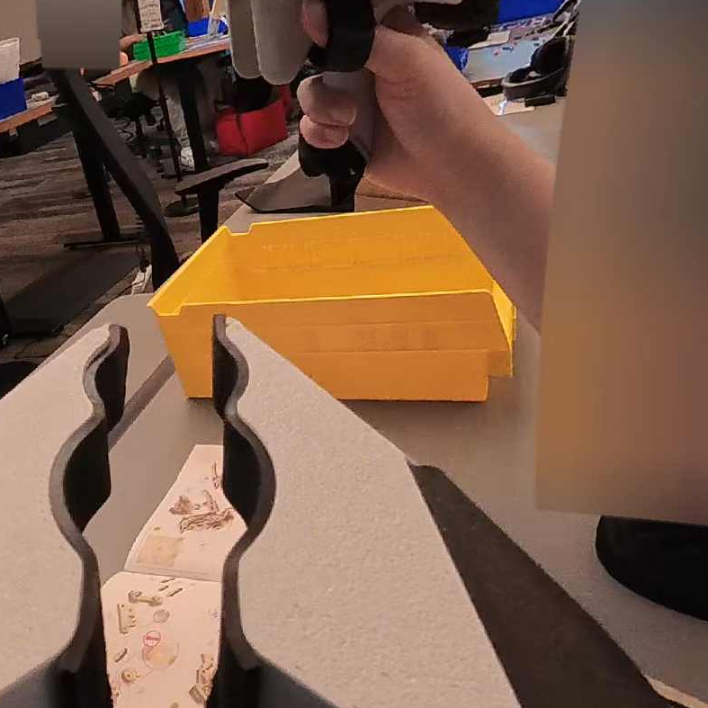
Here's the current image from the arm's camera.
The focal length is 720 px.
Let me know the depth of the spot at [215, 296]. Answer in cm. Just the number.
76.1
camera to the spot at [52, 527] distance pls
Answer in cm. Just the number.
7.8
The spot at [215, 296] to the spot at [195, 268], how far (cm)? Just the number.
5.5
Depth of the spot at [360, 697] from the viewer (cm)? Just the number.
6.7
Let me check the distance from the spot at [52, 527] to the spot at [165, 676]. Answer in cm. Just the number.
35.1
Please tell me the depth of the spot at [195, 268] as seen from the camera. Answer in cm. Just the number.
71.3
